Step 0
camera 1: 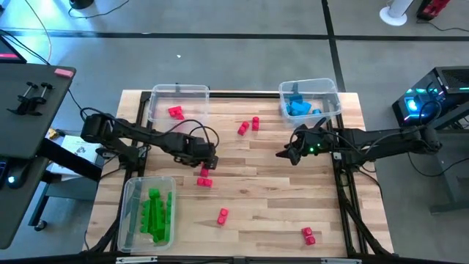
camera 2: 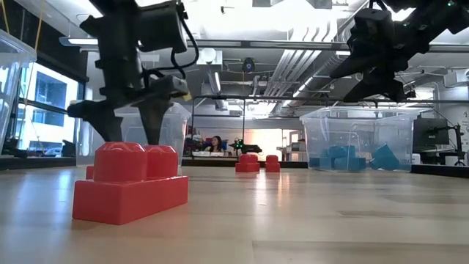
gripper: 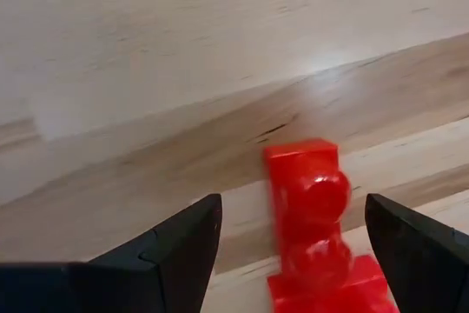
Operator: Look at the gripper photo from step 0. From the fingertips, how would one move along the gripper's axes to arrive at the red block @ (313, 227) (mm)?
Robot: 8 mm to the right; 14 mm down; 7 mm forward
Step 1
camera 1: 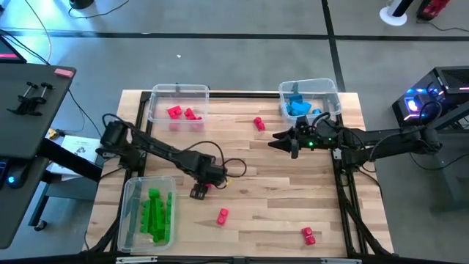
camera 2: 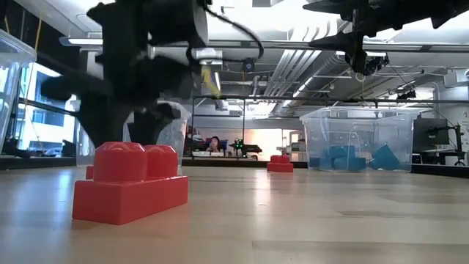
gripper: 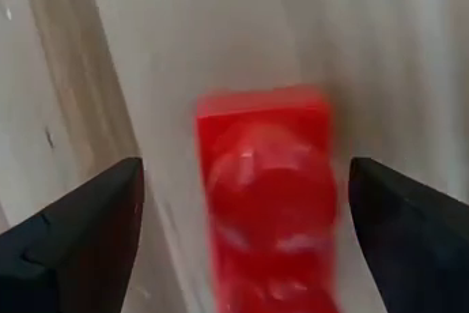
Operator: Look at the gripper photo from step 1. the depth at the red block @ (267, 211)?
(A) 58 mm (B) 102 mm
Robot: B
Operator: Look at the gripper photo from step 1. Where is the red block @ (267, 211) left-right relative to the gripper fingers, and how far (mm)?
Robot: 3 mm to the right
